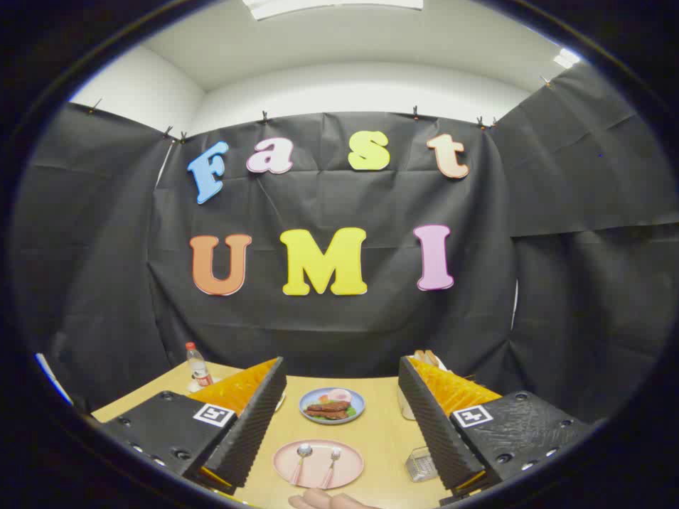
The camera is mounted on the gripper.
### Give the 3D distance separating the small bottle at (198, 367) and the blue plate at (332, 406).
44.8 centimetres.

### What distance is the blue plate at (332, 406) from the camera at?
52.9 centimetres.

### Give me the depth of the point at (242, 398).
8.1 centimetres.

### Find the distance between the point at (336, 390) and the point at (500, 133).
157.1 centimetres.

